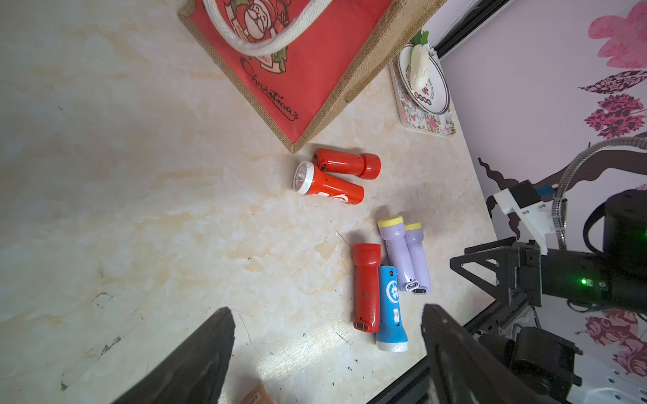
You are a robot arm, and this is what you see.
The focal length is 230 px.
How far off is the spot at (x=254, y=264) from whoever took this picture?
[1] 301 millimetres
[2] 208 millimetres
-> 1
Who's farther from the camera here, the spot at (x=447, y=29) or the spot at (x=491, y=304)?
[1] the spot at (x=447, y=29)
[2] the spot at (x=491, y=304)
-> 1
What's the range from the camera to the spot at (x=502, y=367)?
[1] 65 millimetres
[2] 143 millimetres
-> 1
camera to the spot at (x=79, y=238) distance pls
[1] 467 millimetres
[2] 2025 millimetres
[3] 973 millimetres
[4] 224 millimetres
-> 4
